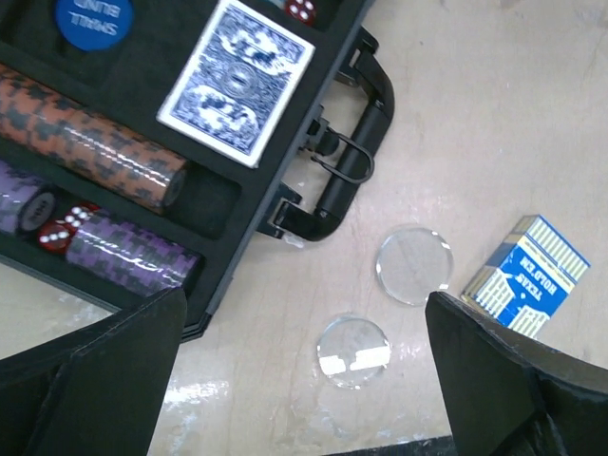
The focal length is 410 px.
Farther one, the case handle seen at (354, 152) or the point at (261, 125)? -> the case handle seen at (354, 152)
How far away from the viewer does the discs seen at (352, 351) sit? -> 33.1 centimetres
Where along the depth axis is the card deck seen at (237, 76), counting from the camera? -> 26.2 centimetres
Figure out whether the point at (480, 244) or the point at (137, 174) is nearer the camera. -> the point at (137, 174)
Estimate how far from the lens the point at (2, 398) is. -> 6.5 centimetres
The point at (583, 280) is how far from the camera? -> 35.3 centimetres
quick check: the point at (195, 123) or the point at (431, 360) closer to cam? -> the point at (195, 123)
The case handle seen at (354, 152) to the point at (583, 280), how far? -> 24.2 centimetres
